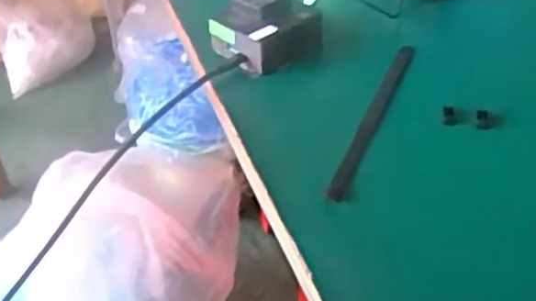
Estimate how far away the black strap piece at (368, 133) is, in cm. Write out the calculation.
Opposite edges: (411, 45), (331, 202)
True span ≈ 13.4 cm
Apparent span = √((411 - 331)² + (202 - 45)²) = 176 px
Focal length ≈ 720 px
Depth = focal length · true span / apparent span = 720 · 13.4 / 176 = 54.8 cm
